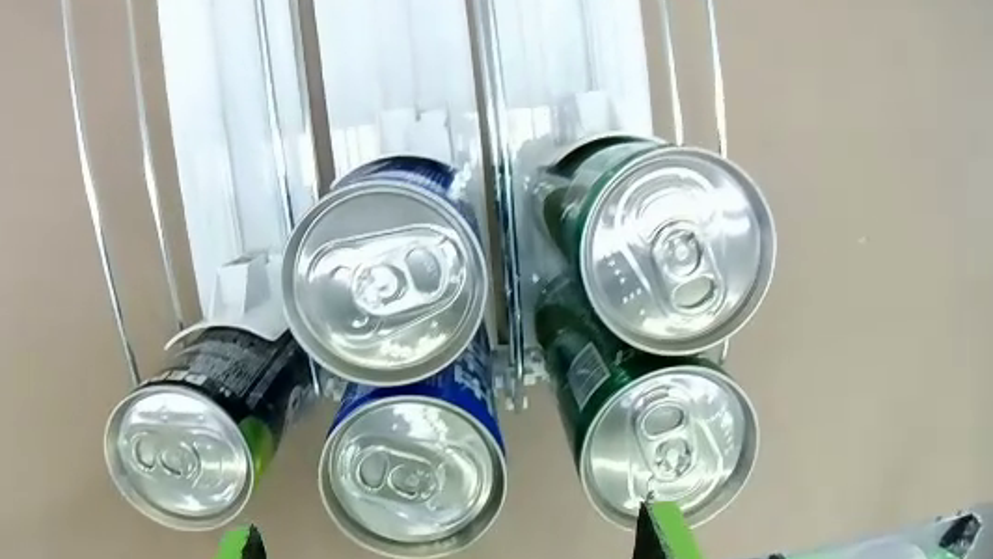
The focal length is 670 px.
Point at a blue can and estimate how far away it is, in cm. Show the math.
Location: (410, 468)
Edges: (321, 461), (502, 437)
Apparent span = sqrt((502 - 321)^2 + (461 - 437)^2) = 183 px
Real span ≈ 4.9 cm
Distance = focal length * real span / apparent span = 670 * 4.9 / 183 = 17.9 cm
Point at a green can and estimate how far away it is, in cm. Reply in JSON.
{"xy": [664, 230], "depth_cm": 15.2}
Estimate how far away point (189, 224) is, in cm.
30.1
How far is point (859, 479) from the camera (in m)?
0.320
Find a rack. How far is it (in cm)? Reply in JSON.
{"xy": [451, 25], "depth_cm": 26.4}
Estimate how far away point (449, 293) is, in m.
0.161
